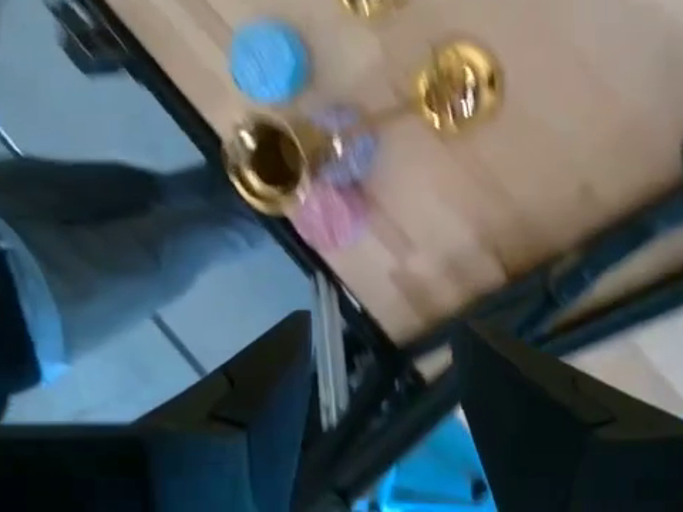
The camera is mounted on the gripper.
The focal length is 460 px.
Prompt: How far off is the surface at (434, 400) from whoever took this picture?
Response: About 30 centimetres

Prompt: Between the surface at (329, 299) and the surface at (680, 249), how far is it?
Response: About 29 centimetres

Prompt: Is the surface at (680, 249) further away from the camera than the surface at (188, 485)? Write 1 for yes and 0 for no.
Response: 1

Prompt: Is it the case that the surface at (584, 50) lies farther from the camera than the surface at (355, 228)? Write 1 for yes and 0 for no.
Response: 0

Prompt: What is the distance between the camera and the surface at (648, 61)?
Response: About 28 centimetres

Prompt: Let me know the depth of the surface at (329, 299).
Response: About 47 centimetres

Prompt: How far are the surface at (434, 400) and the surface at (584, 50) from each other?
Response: About 25 centimetres

